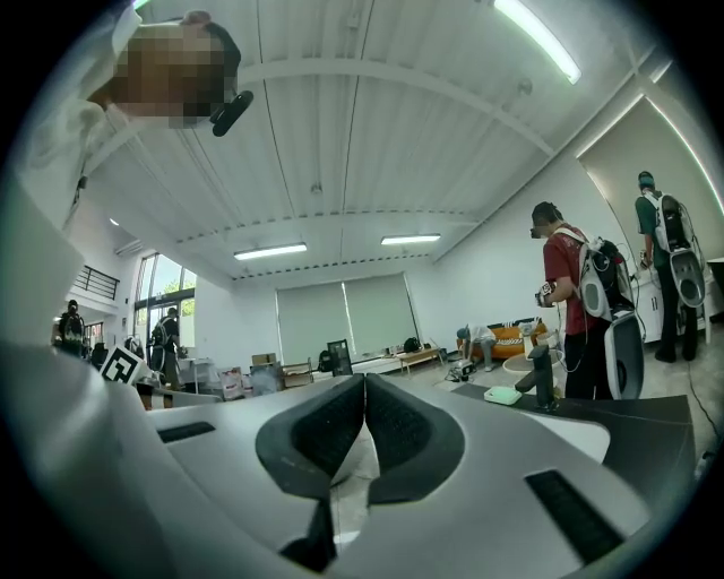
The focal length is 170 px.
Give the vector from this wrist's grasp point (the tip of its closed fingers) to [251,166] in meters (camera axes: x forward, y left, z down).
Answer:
(1.283, 1.221, -1.378)

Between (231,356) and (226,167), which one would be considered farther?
(231,356)

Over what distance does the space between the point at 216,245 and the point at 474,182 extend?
431.8cm

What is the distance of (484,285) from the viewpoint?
3.313 m

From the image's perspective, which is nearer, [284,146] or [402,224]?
[284,146]

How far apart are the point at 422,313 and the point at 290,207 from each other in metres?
3.970

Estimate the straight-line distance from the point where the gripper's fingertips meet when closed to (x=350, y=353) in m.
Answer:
4.350

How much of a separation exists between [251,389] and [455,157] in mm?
5428

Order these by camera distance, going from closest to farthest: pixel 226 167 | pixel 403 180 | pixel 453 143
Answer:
pixel 226 167, pixel 453 143, pixel 403 180

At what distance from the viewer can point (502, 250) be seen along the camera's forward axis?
274.8 centimetres

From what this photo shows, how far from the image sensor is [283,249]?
250.1 centimetres

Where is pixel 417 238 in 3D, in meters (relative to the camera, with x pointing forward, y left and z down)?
(2.952, -0.941, -0.945)

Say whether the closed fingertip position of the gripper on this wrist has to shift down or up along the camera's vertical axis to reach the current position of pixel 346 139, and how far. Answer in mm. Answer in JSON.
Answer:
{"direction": "up", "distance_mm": 1574}

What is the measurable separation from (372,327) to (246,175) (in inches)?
157.91

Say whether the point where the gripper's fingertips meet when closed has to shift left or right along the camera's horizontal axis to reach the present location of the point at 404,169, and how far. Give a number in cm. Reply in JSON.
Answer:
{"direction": "right", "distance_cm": 49.2}

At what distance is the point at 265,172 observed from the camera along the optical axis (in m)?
1.517

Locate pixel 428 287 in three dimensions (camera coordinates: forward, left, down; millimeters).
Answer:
(4737, -1782, -65)

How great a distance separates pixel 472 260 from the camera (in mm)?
3564

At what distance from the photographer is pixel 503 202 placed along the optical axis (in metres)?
2.360

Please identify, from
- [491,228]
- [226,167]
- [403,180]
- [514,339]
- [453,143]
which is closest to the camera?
[226,167]

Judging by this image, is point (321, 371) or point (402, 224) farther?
point (321, 371)

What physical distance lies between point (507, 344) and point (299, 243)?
380.7 cm

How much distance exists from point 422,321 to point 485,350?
2037mm

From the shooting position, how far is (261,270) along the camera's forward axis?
3777 mm

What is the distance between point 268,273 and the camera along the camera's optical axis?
3991mm

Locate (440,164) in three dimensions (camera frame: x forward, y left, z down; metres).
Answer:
(1.828, -0.971, -1.641)

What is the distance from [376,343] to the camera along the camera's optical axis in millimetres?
4321
